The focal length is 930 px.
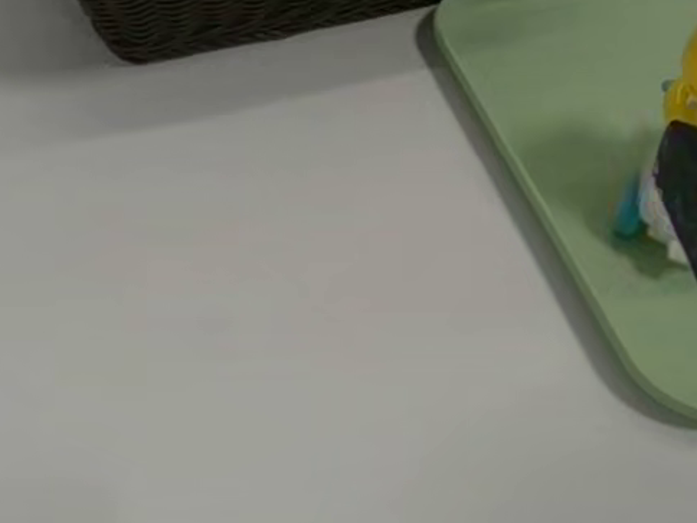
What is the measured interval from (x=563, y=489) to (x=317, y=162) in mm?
182

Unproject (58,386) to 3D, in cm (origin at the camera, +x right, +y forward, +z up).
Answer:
(-11.6, 36.6, -5.0)

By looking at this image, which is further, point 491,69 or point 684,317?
point 491,69

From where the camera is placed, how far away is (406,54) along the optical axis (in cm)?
49.2

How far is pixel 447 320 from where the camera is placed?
1.293ft

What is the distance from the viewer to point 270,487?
34.8 cm

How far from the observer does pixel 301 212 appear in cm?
42.6

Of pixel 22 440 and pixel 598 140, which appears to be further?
pixel 598 140

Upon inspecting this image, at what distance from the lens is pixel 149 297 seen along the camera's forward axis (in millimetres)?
394

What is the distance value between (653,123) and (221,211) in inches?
8.42

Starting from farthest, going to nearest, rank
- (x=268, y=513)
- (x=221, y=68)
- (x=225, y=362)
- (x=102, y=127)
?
1. (x=221, y=68)
2. (x=102, y=127)
3. (x=225, y=362)
4. (x=268, y=513)

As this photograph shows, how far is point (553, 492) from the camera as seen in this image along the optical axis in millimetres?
353

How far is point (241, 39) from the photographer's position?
0.487 meters

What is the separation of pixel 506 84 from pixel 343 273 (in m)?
0.144

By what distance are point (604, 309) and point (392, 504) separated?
11.7cm

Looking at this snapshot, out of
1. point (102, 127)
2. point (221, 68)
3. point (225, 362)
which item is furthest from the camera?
point (221, 68)

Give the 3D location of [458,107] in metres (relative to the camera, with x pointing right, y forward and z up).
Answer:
(0.054, 0.469, 0.078)

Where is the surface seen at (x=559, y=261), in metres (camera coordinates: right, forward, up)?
(0.089, 0.415, 0.001)

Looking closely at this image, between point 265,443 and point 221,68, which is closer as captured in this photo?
point 265,443

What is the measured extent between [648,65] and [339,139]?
0.547 feet

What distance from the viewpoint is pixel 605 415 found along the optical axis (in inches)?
14.65

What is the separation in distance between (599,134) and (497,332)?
126 mm

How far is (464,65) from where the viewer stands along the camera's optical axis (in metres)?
0.484
